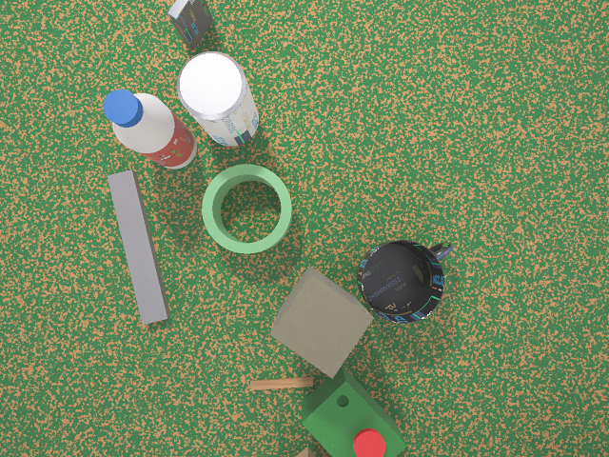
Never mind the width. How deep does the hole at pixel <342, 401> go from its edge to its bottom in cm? 0.6 cm
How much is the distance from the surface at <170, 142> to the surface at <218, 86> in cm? 7.8 cm
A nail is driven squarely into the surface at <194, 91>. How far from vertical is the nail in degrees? 0 degrees
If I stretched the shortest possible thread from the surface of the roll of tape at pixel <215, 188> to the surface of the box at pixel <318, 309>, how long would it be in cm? 4.6 cm
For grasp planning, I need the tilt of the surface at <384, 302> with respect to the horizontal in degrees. 0 degrees
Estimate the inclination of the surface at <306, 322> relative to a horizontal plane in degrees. 0 degrees
